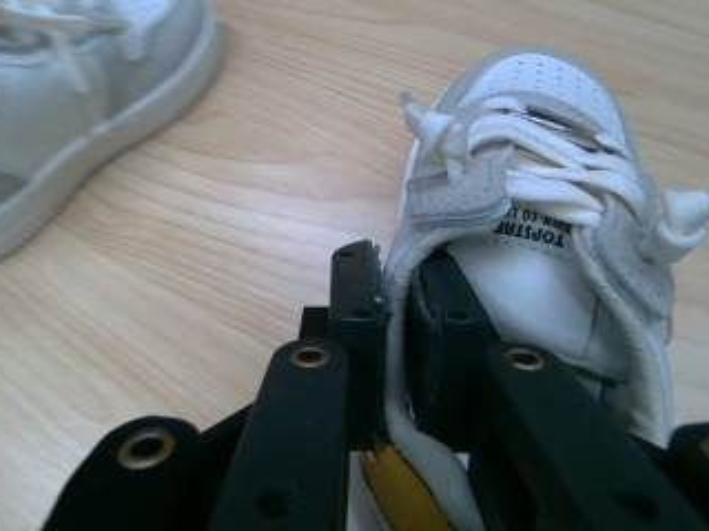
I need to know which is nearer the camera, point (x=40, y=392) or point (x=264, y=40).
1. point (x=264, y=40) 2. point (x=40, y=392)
2. point (x=40, y=392)
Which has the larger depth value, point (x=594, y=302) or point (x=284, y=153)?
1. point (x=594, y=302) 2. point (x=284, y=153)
2. point (x=284, y=153)
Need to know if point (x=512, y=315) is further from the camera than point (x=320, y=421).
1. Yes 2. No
1. Yes
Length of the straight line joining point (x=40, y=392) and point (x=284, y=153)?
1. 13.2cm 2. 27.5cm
1. 13.2cm
